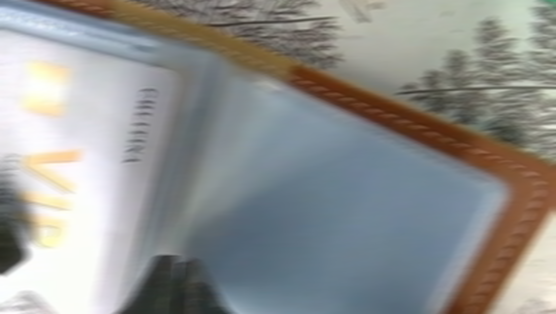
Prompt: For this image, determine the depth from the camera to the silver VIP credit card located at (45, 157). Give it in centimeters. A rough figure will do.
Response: 13 cm.

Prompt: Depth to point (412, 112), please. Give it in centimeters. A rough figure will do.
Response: 13 cm.

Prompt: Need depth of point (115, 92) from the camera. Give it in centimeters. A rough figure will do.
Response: 13 cm.

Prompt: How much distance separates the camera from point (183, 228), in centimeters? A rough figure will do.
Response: 14 cm.

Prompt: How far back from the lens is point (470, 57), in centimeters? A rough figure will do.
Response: 13 cm.

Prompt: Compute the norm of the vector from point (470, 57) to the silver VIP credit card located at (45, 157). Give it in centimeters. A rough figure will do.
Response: 9 cm.

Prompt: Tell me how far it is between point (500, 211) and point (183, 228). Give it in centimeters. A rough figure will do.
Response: 7 cm.

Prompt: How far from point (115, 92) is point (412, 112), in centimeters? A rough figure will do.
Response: 6 cm.

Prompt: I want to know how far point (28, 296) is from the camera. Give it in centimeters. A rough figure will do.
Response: 14 cm.

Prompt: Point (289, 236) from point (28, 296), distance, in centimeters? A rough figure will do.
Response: 7 cm.

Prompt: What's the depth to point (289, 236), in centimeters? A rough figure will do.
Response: 14 cm.

